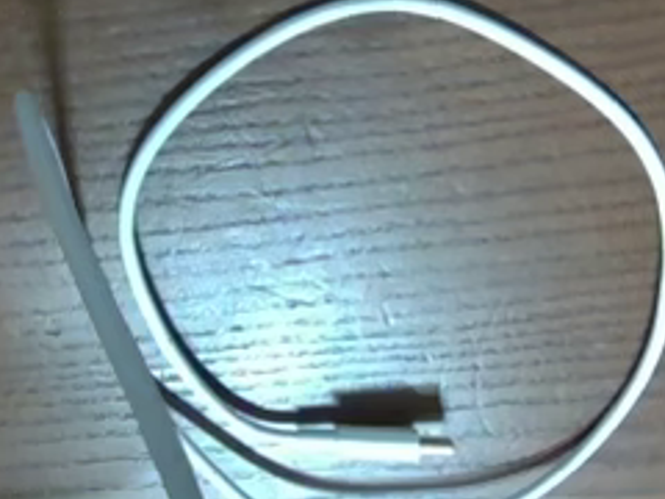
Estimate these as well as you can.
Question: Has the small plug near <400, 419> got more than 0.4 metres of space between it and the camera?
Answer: nope

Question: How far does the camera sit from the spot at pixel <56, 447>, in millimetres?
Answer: 183 millimetres

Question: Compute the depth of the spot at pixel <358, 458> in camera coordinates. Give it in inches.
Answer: 7.5 inches

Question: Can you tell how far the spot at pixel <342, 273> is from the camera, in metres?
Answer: 0.172 metres

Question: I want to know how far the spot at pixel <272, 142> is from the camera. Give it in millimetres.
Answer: 160 millimetres

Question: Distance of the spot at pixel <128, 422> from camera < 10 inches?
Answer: yep

